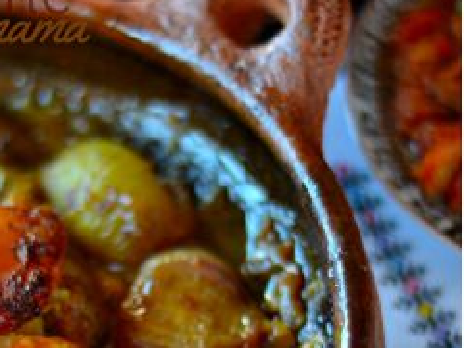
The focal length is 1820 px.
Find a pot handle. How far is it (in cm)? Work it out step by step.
Position in the image: (241, 22)
Opposite edges: (108, 0), (341, 54)
Size in the image = sqrt((341 - 108)^2 + (54 - 0)^2) = 239 px
True size: about 7.1 cm
Depth = focal length * true size / size in the image = 1820 * 7.1 / 239 = 54.1 cm
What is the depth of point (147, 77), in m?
0.556
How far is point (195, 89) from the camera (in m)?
0.548
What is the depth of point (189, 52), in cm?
53.7
